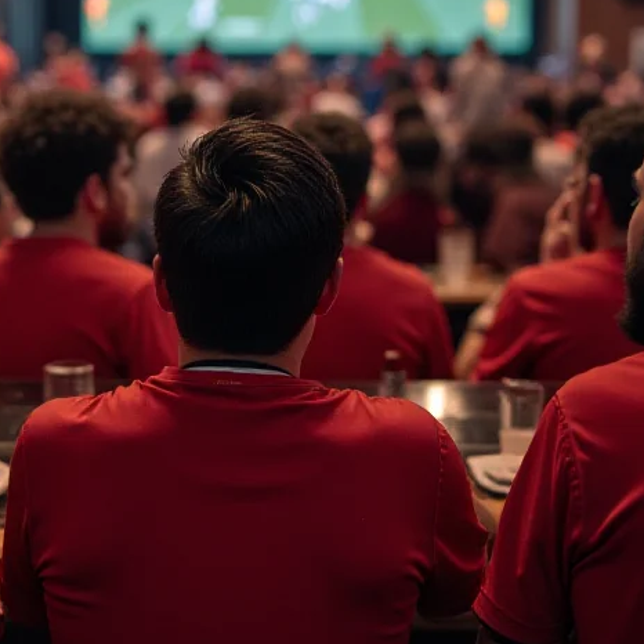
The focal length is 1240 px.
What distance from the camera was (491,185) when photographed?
17.2ft

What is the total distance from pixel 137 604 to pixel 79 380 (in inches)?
36.2

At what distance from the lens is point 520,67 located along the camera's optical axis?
52.5 feet

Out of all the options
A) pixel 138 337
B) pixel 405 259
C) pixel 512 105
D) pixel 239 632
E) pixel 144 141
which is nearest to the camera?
pixel 239 632

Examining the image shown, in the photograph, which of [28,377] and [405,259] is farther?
[405,259]

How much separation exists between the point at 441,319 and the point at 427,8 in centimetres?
1353

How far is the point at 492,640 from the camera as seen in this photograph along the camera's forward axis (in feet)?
4.64

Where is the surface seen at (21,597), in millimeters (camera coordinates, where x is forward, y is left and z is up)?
(1392, 335, -307)

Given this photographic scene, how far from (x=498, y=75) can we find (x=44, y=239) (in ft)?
27.2

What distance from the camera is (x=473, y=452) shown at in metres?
2.13

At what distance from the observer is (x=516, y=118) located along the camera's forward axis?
576 cm

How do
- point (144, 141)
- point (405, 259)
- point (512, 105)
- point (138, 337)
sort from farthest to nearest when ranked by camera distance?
point (512, 105), point (144, 141), point (405, 259), point (138, 337)

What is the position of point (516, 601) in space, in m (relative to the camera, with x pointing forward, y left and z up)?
(1.37, -0.21, -0.30)

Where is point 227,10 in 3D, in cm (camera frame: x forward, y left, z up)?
(1551, 120, 396)

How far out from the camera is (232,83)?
1166cm

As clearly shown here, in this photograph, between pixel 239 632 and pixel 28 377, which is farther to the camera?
pixel 28 377

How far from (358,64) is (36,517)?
14.8m

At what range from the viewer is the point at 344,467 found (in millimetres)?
1284

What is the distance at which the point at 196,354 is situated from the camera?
1.35 m

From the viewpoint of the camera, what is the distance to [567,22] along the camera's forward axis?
1351 cm

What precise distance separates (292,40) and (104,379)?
13.4m

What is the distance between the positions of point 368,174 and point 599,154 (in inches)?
21.3

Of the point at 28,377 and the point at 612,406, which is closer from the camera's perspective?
the point at 612,406
